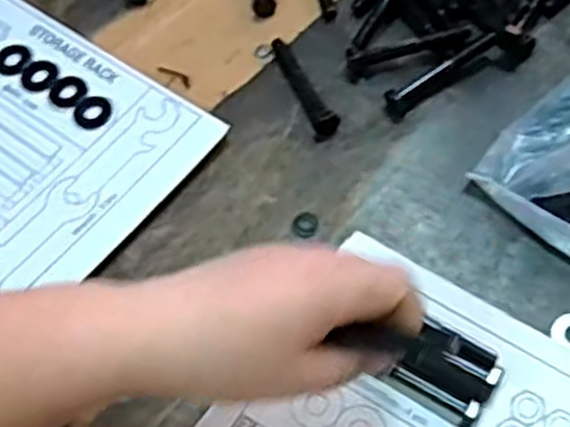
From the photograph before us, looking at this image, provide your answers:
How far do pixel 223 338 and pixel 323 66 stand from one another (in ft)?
0.88

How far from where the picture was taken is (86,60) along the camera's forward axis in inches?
20.93

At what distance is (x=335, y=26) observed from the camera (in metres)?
0.53

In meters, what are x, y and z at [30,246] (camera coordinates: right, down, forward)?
(-0.142, 0.020, 0.464)

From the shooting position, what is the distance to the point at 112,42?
547mm

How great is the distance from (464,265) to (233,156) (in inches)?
6.15

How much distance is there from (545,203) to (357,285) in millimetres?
177

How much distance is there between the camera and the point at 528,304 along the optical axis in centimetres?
41.4

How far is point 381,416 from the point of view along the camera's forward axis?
381mm

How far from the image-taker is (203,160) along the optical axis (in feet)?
1.58

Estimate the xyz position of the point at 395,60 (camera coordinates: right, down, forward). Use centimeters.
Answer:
(7.2, -9.8, 50.0)

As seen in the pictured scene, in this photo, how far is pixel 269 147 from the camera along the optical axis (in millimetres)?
486

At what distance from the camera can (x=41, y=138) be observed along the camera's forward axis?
507 millimetres

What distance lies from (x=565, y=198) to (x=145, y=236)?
0.24m

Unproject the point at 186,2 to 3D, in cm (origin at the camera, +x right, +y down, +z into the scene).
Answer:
(-6.5, -14.4, 55.9)

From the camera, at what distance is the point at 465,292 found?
0.42 meters

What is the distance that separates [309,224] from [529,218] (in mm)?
126
